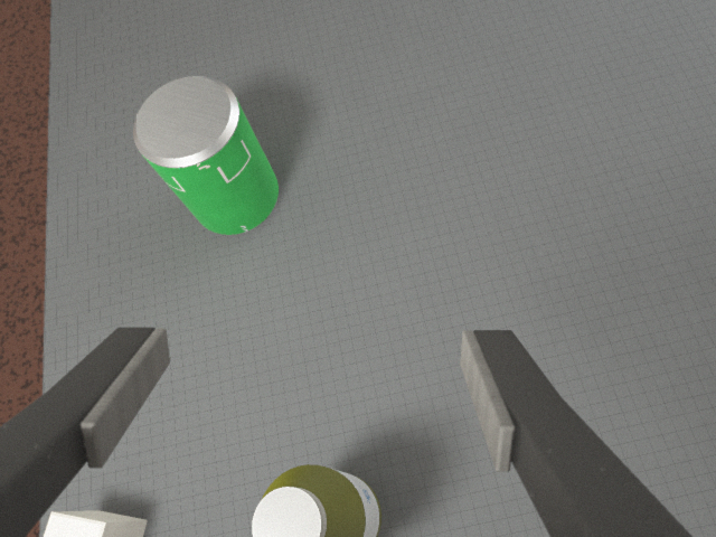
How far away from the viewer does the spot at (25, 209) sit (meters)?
1.261 meters, roughly.
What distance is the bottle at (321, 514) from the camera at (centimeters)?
It's about 24.3 centimeters away.
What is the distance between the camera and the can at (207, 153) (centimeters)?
Depth: 36.6 centimeters.
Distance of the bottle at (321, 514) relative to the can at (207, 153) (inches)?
approx 9.1 inches
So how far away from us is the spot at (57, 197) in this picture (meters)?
Its depth is about 0.503 meters.
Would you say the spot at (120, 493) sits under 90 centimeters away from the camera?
yes
